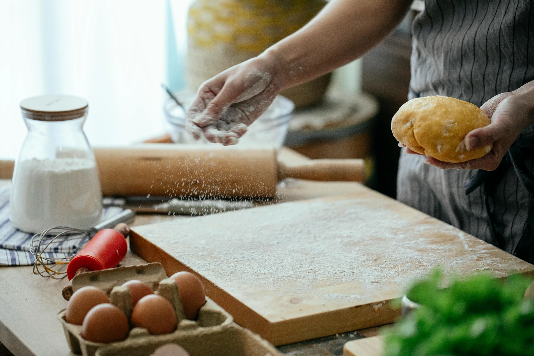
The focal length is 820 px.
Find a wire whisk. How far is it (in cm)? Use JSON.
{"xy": [66, 236], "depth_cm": 109.8}
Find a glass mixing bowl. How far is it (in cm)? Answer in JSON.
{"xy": [254, 133], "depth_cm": 135.1}
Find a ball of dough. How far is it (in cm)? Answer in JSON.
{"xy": [439, 127], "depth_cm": 96.7}
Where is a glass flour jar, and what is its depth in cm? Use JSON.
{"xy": [54, 167], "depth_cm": 107.0}
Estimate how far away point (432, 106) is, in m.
0.985
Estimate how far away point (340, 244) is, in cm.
106.7
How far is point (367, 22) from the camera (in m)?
1.153
